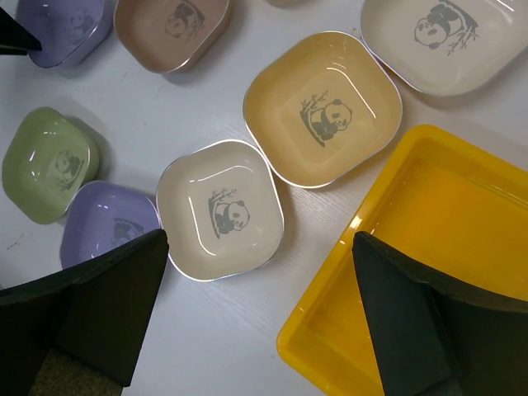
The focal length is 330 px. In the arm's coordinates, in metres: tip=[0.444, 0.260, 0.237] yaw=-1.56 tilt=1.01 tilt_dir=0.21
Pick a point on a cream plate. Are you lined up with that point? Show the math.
Cream plate: at (219, 205)
Going straight down, the gripper lands at: (325, 233)
Error right in the image ≈ -0.127 m
Error up in the image ≈ 0.032 m
Image right, in the arm's axes = (cos(yaw), sin(yaw)) = (cos(-1.56), sin(-1.56)) = (0.011, -1.000)
Image up, in the arm's axes = (-sin(yaw), cos(yaw)) = (1.000, 0.011)
Move = error right × image right + error up × image up = -0.127 × (0.011, -1.000) + 0.032 × (1.000, 0.011) = (0.031, 0.127) m
Target = tip + move = (0.444, 0.260) + (0.031, 0.127) = (0.475, 0.387) m
Distance to move = √(0.031² + 0.127²) = 0.131 m
Lined up (within 0.02 m)? 0.131 ≥ 0.02, so no
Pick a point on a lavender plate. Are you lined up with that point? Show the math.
Lavender plate: at (110, 214)
Going straight down, the gripper lands at: (325, 233)
Error right in the image ≈ -0.288 m
Error up in the image ≈ 0.024 m
Image right, in the arm's axes = (cos(yaw), sin(yaw)) = (cos(-1.56), sin(-1.56)) = (0.011, -1.000)
Image up, in the arm's axes = (-sin(yaw), cos(yaw)) = (1.000, 0.011)
Move = error right × image right + error up × image up = -0.288 × (0.011, -1.000) + 0.024 × (1.000, 0.011) = (0.021, 0.288) m
Target = tip + move = (0.444, 0.260) + (0.021, 0.288) = (0.465, 0.548) m
Distance to move = √(0.021² + 0.288²) = 0.289 m
Lined up (within 0.02 m)? 0.289 ≥ 0.02, so no
